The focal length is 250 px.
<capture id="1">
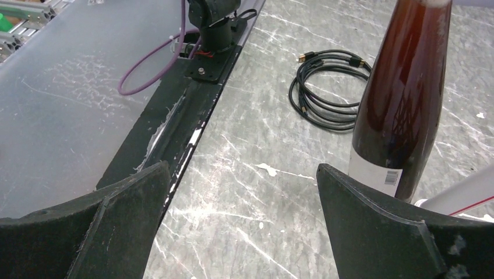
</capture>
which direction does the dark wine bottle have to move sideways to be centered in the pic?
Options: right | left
left
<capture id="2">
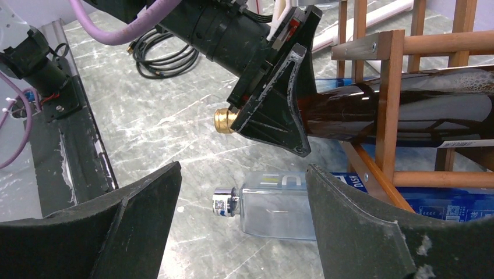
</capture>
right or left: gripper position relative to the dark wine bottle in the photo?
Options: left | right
left
